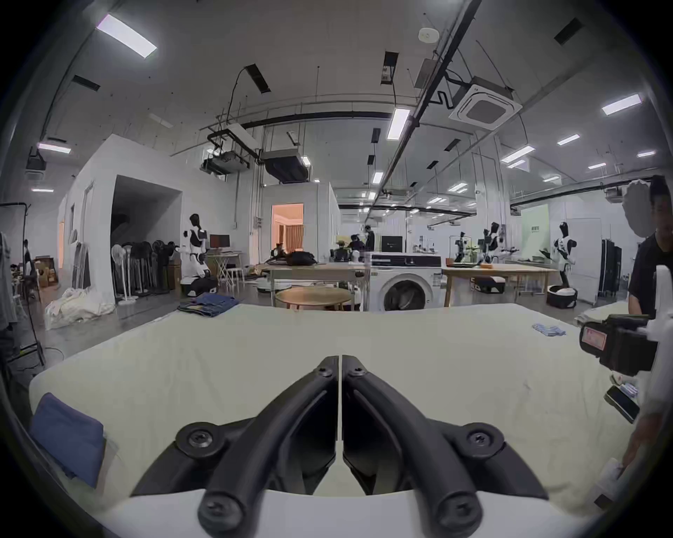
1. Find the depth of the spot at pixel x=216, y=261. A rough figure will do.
4.08 m
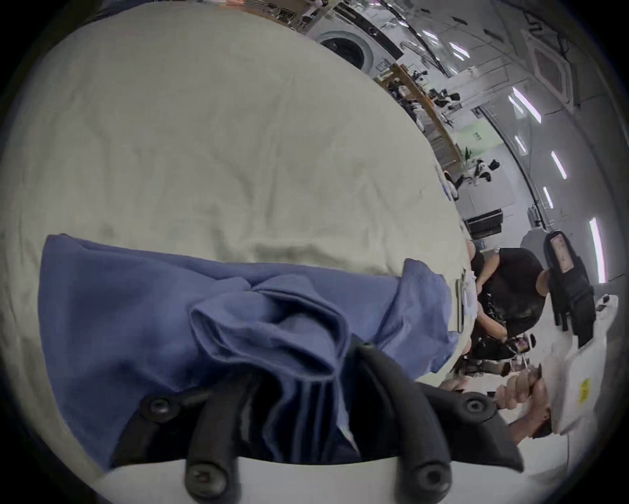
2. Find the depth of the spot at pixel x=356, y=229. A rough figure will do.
0.18 m
